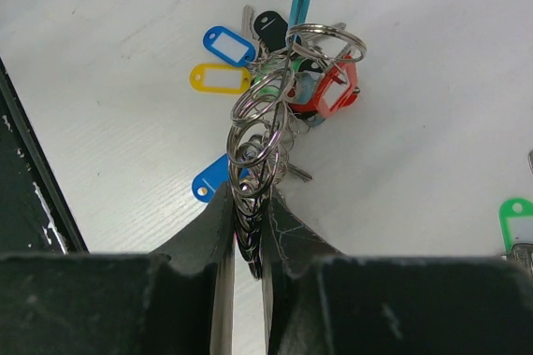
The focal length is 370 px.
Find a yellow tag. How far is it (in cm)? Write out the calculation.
Location: (210, 78)
Endpoints: (219, 93), (221, 64)
Span in pixels = √((221 − 219)² + (93 − 64)²) = 29 px
Physical span ≈ 2.3 cm
Distance from the camera = focal length × physical span ÷ span in pixels = 370 × 2.3 ÷ 29 = 29.3 cm
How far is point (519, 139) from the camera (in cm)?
23.2
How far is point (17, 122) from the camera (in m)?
0.299
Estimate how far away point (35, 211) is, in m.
0.278
